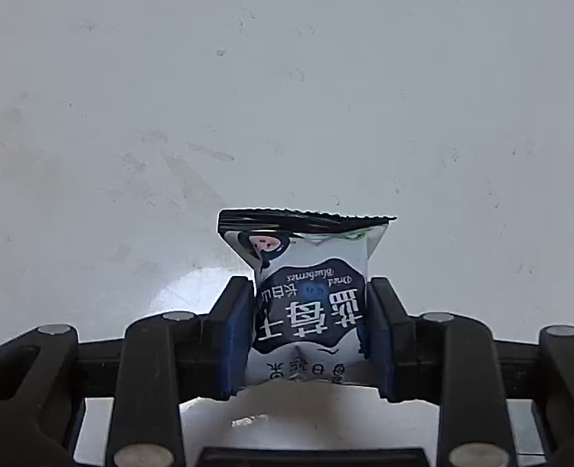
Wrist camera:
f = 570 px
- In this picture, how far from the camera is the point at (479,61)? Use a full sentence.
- The camera is separated from the point at (479,61) by 11.5 inches.
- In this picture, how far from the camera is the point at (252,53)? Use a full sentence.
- The camera is separated from the point at (252,53) by 10.9 inches.
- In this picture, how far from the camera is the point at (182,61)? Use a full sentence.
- The camera is separated from the point at (182,61) by 10.6 inches.
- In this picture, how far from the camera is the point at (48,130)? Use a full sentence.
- The camera is separated from the point at (48,130) by 9.7 inches.
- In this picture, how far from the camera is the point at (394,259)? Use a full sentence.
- The camera is separated from the point at (394,259) by 9.5 inches.
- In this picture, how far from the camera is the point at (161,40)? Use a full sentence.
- The camera is separated from the point at (161,40) by 10.8 inches.
